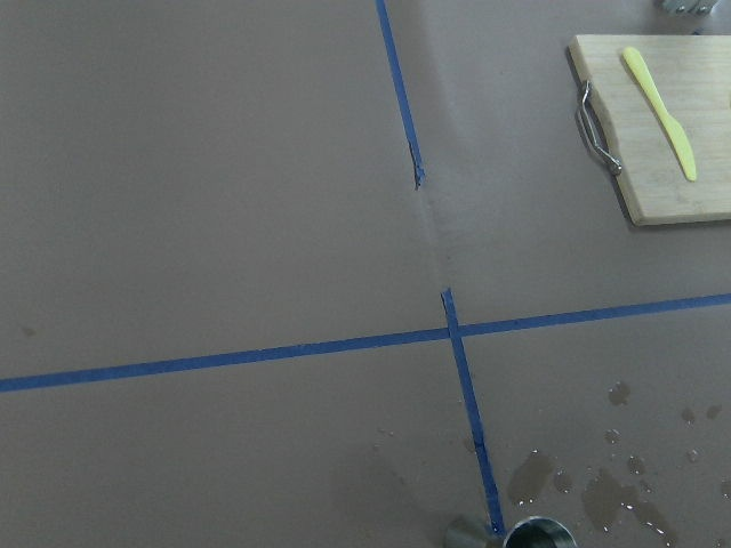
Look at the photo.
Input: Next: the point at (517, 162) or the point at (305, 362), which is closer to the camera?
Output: The point at (305, 362)
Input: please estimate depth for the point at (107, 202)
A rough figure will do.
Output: 46 cm
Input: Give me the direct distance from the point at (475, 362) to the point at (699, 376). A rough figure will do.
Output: 21 cm
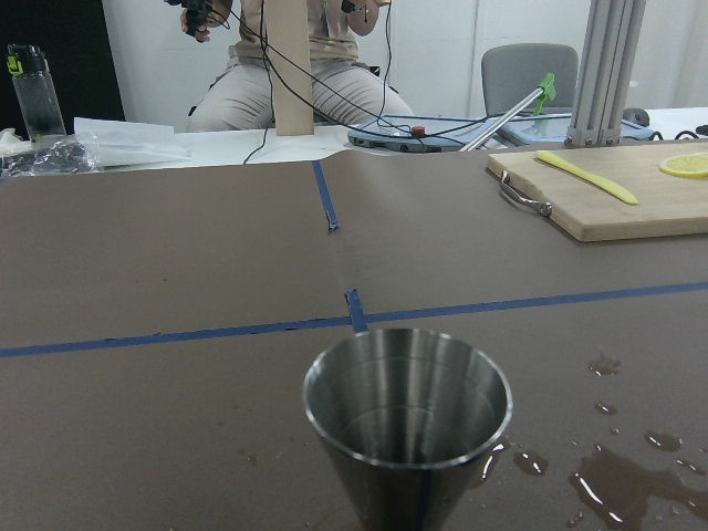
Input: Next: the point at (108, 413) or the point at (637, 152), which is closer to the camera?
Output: The point at (108, 413)
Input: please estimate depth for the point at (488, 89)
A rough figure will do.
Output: 203 cm
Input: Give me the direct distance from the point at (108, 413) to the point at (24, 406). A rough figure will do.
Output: 5 cm
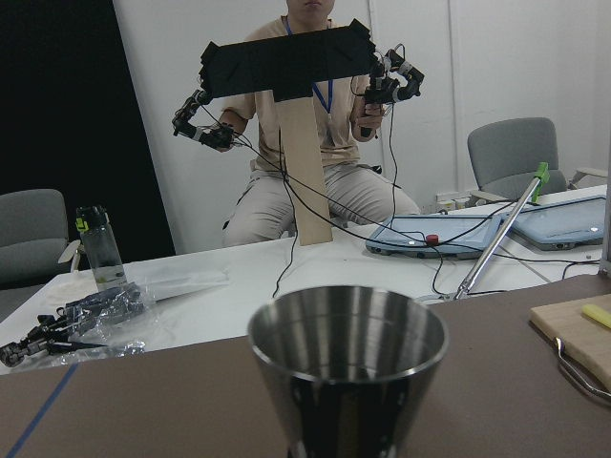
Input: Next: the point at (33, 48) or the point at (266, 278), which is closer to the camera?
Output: The point at (266, 278)
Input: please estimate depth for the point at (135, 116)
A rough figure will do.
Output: 223 cm
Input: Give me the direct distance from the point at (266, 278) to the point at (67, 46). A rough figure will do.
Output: 177 cm
